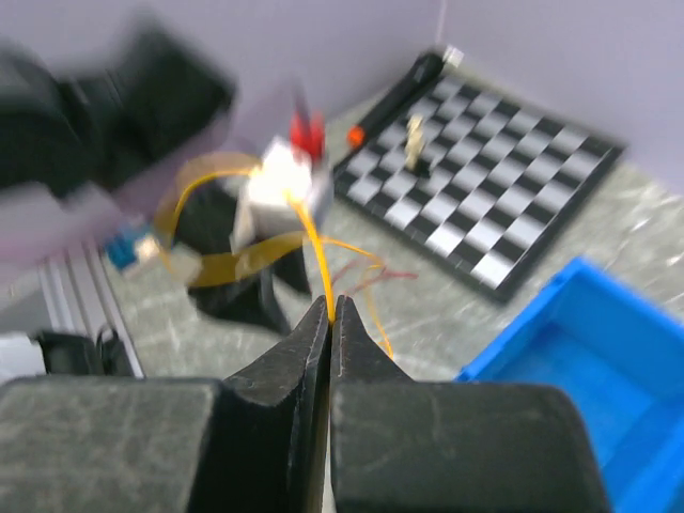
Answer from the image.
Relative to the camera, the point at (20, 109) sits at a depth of 0.210 meters.
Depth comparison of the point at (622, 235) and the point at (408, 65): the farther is the point at (408, 65).
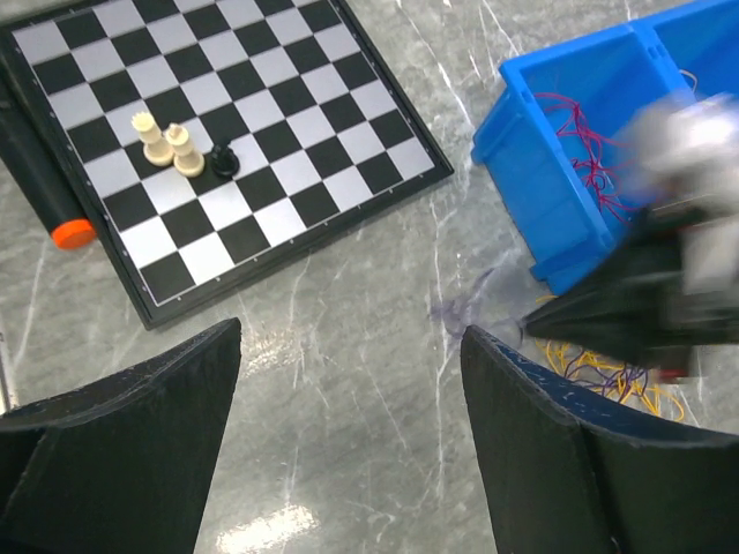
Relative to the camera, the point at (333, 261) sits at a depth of 0.429 meters.
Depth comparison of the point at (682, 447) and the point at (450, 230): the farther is the point at (450, 230).
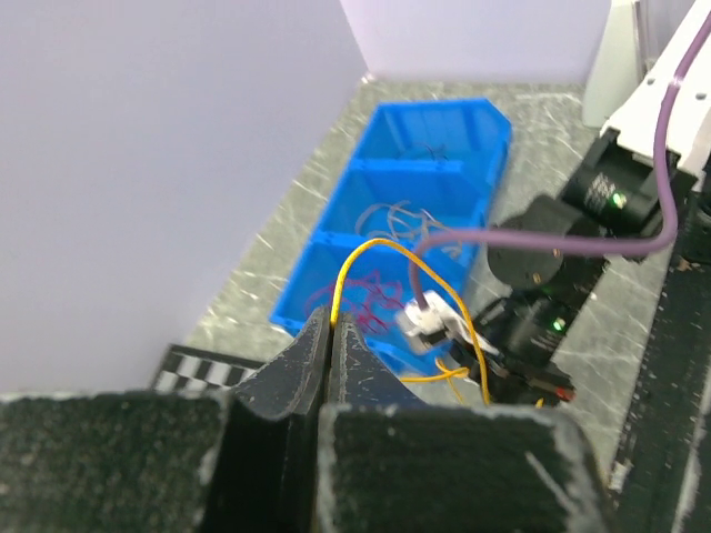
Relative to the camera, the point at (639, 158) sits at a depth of 0.322 meters.
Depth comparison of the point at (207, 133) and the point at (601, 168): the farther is the point at (207, 133).
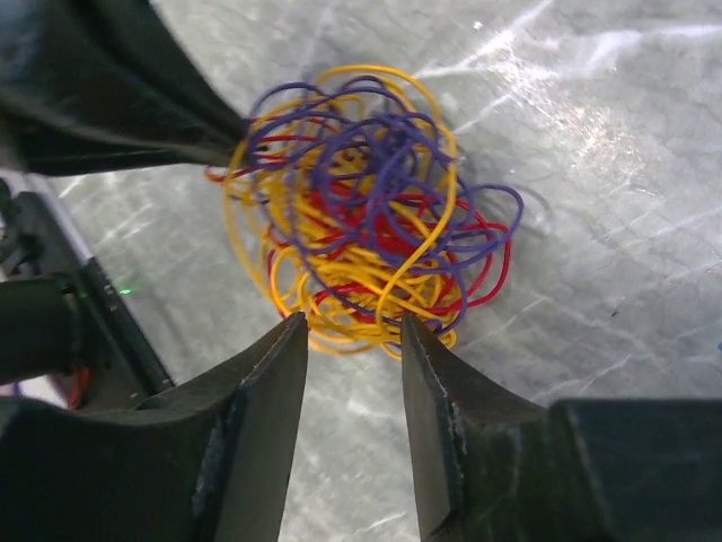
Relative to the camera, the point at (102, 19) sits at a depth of 0.097 meters.
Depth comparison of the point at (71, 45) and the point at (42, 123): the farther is the point at (42, 123).
